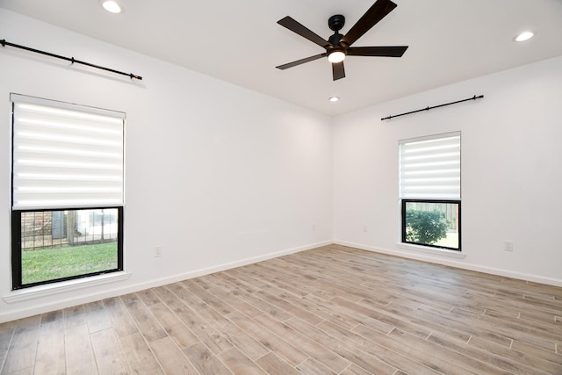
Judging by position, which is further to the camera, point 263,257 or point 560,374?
point 263,257

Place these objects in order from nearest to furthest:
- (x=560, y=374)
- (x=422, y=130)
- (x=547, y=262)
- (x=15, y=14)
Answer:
(x=560, y=374)
(x=15, y=14)
(x=547, y=262)
(x=422, y=130)

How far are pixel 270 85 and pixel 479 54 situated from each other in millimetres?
2696

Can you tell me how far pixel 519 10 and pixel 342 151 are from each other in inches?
131

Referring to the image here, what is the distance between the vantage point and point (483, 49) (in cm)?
292

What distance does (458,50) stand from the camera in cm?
293

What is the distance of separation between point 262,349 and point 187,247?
1913mm

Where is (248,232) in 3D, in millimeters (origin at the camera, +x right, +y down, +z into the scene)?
(-527, 717, 4055)

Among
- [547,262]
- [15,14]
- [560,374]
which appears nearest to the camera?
[560,374]

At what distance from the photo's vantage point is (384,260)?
4.22 meters

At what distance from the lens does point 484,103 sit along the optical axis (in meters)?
3.63

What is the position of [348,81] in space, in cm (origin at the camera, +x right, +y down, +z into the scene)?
(99, -157, 374)

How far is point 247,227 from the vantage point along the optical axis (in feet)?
13.3

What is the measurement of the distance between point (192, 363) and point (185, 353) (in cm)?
13

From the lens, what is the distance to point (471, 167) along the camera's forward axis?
3.73 meters

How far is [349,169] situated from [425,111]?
167 centimetres

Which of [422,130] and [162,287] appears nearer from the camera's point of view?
[162,287]

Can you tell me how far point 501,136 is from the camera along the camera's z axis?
3.50 m

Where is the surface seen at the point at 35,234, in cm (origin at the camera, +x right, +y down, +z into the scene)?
(-243, 47, 250)

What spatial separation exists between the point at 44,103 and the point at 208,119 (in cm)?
172

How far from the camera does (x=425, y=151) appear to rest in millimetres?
4270

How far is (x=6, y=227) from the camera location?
2.30 meters

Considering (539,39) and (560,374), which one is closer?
(560,374)
